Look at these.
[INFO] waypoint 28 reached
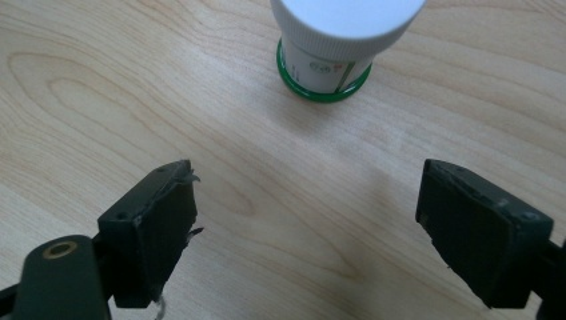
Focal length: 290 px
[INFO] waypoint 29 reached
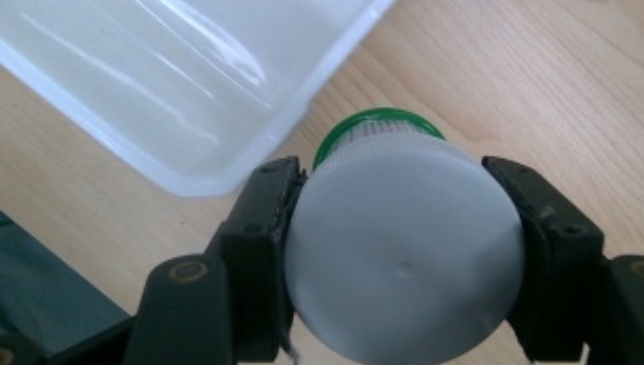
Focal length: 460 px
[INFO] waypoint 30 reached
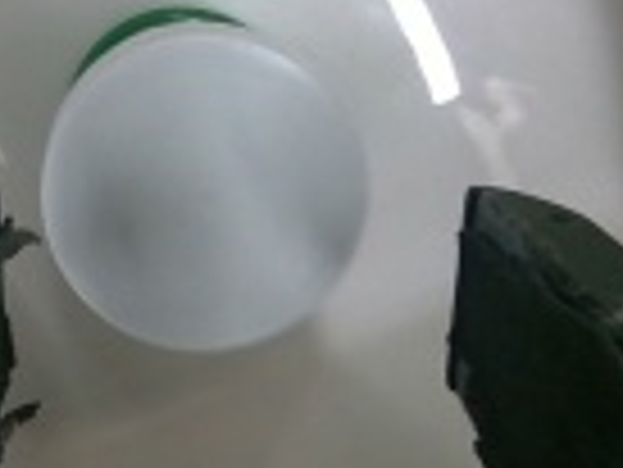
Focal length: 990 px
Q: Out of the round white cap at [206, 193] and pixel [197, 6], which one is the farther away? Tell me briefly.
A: It would be pixel [197, 6].
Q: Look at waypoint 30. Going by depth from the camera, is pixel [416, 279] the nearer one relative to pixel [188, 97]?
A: no
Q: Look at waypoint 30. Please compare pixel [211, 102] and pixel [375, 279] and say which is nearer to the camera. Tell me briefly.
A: Pixel [211, 102] is nearer.
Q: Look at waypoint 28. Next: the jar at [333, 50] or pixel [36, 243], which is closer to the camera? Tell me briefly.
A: Going with the jar at [333, 50].
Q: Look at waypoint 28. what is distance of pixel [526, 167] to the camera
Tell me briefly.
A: About 11.6 centimetres.
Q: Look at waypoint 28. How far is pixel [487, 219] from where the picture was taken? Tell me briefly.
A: I'd estimate 6.4 centimetres.
